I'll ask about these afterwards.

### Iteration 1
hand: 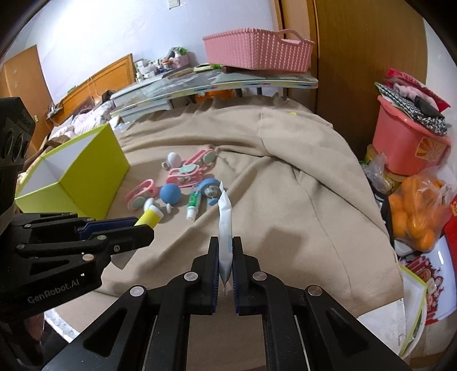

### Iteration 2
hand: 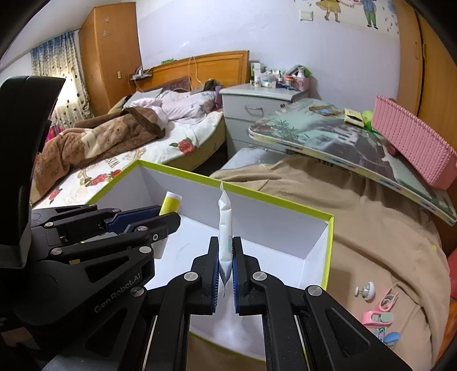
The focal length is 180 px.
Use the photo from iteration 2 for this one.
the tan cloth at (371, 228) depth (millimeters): 236
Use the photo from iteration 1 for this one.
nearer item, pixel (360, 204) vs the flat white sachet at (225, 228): flat white sachet at (225, 228)
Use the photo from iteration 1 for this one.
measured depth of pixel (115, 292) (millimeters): 136
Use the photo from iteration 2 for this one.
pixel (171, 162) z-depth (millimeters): 737
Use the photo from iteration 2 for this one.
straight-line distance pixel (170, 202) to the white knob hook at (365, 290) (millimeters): 262
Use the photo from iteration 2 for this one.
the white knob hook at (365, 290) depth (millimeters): 152
